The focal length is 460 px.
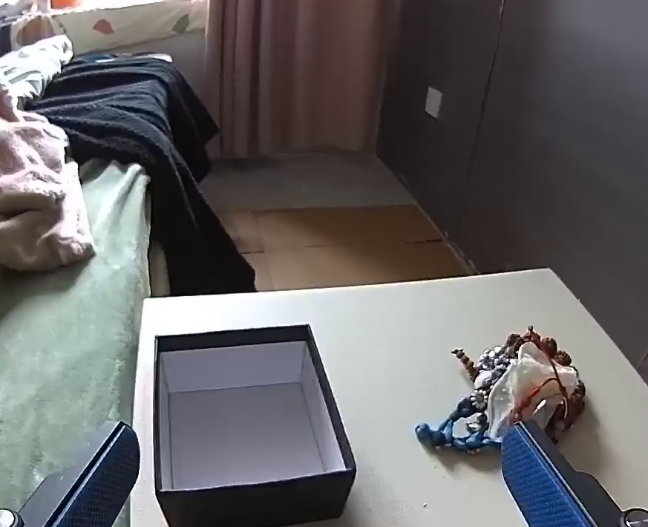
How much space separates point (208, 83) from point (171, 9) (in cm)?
33.6

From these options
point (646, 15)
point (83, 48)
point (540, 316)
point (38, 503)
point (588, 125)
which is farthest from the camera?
point (83, 48)

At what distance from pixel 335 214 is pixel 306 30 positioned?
2.197 ft

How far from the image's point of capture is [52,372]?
0.31 m

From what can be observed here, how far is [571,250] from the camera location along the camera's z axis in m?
0.86

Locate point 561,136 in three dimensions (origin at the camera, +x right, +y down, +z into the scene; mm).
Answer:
(507, -278, 861)

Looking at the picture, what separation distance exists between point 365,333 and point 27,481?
0.29 metres

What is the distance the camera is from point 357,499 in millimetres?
257

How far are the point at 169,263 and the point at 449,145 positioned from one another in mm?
905

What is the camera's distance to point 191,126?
45.29 inches

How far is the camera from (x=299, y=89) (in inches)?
61.98

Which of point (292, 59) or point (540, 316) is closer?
point (540, 316)

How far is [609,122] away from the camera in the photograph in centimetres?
72.0

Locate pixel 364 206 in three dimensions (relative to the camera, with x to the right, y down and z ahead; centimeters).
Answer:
(13.6, -18.9, 151.4)

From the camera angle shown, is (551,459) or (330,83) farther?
(330,83)

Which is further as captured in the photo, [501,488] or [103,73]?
[103,73]

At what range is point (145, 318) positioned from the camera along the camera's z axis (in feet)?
1.22

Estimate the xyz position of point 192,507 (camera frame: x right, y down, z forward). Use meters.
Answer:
(-0.066, 0.122, 0.200)

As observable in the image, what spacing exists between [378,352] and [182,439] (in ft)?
0.56

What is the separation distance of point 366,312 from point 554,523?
1.089 ft

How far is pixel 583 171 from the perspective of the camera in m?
0.81

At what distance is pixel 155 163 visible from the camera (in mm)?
687

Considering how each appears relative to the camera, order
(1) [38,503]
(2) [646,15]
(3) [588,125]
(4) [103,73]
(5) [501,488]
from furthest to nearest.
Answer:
(4) [103,73]
(3) [588,125]
(2) [646,15]
(5) [501,488]
(1) [38,503]
